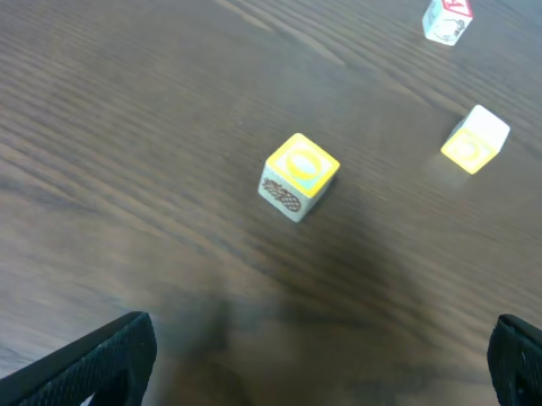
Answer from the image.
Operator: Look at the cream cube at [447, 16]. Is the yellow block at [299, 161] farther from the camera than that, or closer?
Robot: closer
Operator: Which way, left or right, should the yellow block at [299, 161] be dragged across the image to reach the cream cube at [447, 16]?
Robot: right
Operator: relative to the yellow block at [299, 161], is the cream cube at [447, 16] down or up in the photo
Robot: up
